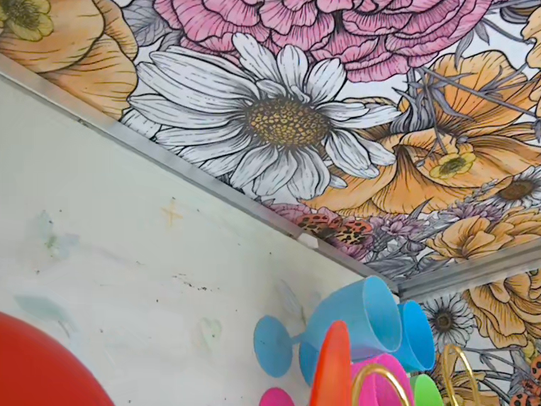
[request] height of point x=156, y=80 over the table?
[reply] 6.5 centimetres
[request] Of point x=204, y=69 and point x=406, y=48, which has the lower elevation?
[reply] Point x=204, y=69
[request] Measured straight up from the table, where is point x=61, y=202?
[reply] 0.0 centimetres
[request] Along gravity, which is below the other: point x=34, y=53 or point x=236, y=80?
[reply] Point x=34, y=53
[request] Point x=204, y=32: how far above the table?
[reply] 14.7 centimetres
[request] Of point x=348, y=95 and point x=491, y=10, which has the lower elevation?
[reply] Point x=348, y=95
